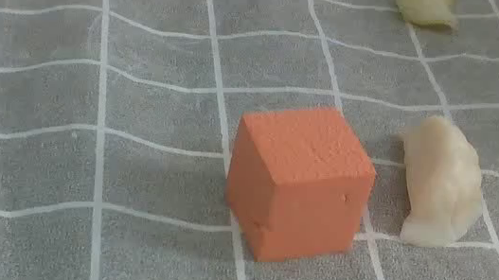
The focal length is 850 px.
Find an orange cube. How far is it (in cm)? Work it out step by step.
Location: (300, 176)
Endpoints: (295, 109), (306, 256)
Apparent span = √((306 - 295)² + (256 - 109)²) = 147 px
True span ≈ 4.9 cm
Distance from the camera = focal length · true span / apparent span = 850 · 4.9 / 147 = 28.3 cm
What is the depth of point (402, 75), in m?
0.38
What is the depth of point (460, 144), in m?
0.31
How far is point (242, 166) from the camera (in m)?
0.29
